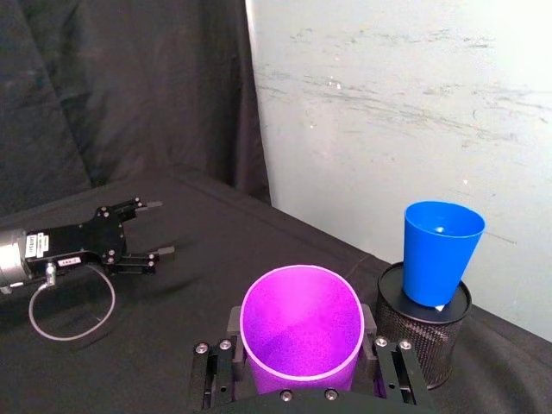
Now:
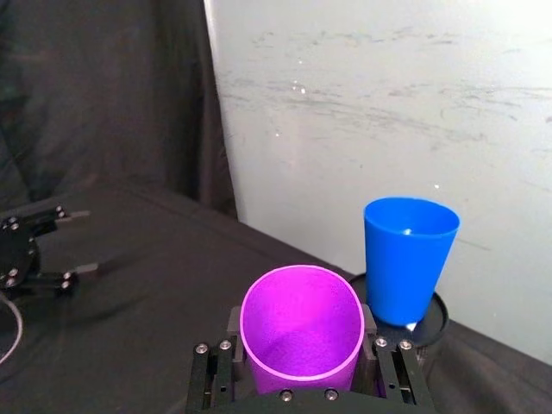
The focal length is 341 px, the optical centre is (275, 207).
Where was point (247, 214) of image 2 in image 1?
[280, 200]
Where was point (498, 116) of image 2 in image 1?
[529, 117]
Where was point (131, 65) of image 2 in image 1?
[178, 62]
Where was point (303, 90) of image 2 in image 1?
[338, 86]
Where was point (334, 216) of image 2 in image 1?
[364, 205]
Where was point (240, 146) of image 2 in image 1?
[274, 135]
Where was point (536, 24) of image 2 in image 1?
out of view
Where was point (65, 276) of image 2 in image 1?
[150, 257]
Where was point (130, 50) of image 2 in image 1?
[178, 47]
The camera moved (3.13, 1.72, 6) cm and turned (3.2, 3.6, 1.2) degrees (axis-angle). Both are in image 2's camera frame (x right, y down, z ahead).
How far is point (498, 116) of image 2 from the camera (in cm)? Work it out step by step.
Match in image 1: (529, 117)
Lens distortion: small
Without the rotation = (529, 117) rotated by (-3.2, -3.6, -1.2) degrees = (493, 136)
Parallax in y = 136 - 116 = 20 px
Pixels from centre = 136 - 207 = -71 px
Depth = (focal length * move down - pixels from centre * move ahead) / parallax = (341 * 1.72 - (-71) * 6) / 20 = (586.52 - (-426)) / 20 = 1012.52 / 20 = 50.6 cm
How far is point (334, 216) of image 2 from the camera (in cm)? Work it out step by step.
Match in image 1: (364, 205)
Lens distortion: small
Without the rotation = (364, 205) rotated by (-3.2, -3.6, -1.2) degrees = (342, 222)
Parallax in x = 342 - 334 = 8 px, too small to triangulate
Depth by eye ≈ 81.5 cm
